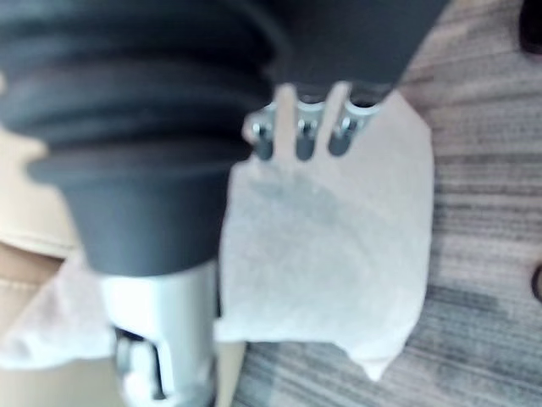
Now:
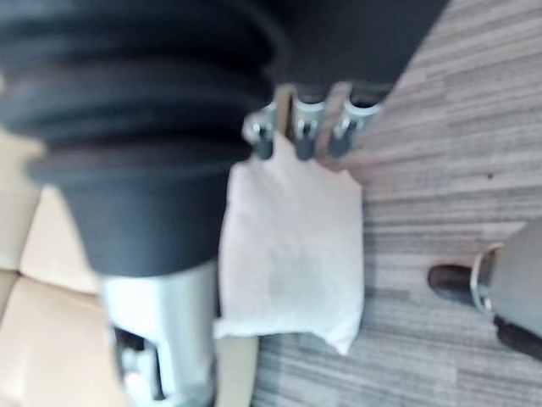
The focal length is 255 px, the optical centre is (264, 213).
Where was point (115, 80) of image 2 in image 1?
on the gripper
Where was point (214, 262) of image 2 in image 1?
on the gripper
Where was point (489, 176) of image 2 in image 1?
out of view
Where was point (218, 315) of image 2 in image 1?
on the gripper
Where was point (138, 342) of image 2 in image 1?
on the gripper
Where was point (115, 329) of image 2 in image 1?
on the gripper
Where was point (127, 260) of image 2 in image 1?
on the gripper
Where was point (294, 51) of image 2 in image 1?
on the gripper
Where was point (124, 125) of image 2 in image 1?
on the gripper
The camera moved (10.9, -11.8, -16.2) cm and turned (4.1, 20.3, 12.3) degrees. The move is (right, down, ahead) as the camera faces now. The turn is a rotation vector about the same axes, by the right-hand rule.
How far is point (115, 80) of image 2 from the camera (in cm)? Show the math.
Same point in image 1: it moves with the camera, so can't triangulate
Depth ≈ 3.9 cm
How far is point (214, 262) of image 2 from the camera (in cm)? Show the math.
Same point in image 1: it moves with the camera, so can't triangulate
Depth ≈ 6.3 cm
